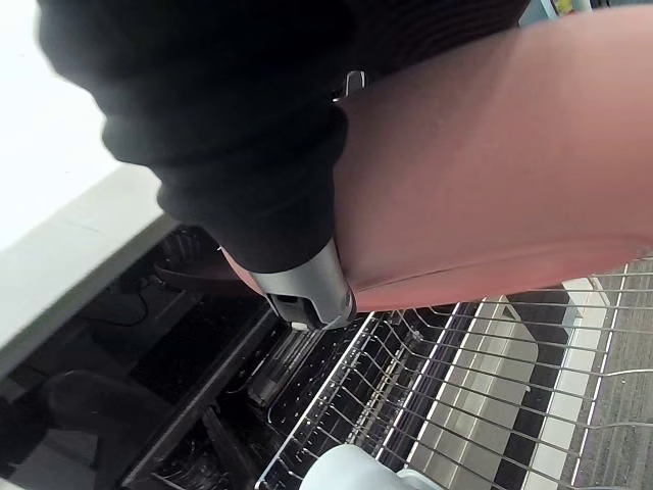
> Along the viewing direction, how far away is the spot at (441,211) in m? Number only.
0.077
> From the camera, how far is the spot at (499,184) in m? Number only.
0.073
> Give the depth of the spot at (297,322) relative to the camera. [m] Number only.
0.092
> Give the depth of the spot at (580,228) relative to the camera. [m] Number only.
0.074
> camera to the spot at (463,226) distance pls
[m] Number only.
0.077
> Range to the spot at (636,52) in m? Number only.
0.064
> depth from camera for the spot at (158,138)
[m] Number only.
0.049
